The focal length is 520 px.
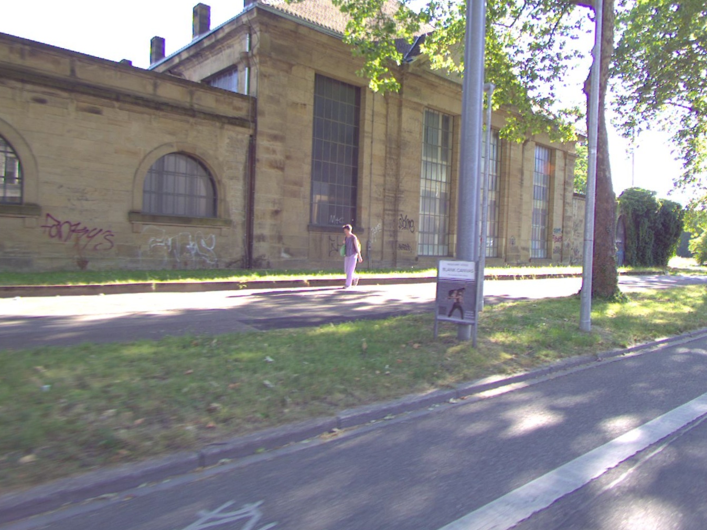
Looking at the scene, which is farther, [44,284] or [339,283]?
[339,283]

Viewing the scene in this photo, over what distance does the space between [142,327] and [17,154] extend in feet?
25.8

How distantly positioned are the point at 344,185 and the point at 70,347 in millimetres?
14329

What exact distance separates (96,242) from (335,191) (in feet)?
27.8

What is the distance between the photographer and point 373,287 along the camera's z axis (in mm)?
14512

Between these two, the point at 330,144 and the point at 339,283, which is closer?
the point at 339,283

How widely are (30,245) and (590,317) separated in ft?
42.3

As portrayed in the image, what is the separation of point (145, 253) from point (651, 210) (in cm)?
3710

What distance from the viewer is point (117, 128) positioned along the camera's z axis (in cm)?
1393

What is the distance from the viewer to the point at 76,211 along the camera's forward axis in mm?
13403

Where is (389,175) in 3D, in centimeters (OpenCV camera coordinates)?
(146, -344, 2063)

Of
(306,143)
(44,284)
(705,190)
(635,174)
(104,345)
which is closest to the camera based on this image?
(104,345)

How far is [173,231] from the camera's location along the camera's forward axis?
15.1m

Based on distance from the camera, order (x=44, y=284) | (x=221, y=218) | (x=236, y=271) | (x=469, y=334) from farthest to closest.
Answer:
(x=221, y=218)
(x=236, y=271)
(x=44, y=284)
(x=469, y=334)

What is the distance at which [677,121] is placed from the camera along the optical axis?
1030 inches

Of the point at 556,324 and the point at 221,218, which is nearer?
the point at 556,324

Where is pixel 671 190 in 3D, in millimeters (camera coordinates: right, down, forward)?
(28525, -6444, 45980)

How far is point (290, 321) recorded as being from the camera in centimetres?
880

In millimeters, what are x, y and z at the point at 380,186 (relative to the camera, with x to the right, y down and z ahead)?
(1081, -2989, 20419)

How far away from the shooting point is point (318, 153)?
1864 cm

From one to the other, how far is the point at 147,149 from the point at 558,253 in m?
24.0

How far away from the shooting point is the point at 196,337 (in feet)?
21.6

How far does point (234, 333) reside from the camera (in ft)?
23.3
